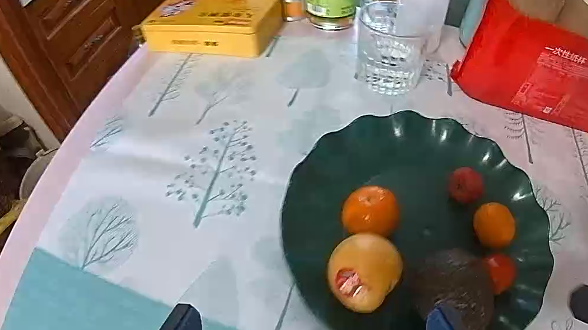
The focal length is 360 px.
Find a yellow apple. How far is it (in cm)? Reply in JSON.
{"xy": [363, 272], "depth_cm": 23.9}
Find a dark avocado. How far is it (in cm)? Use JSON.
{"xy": [456, 286], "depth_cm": 22.5}
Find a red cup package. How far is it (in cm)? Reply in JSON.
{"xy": [571, 77], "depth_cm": 30.3}
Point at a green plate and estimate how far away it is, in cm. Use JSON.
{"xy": [306, 195], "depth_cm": 30.8}
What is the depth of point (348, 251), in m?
0.249
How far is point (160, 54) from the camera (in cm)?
45.2
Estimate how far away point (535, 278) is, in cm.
26.3
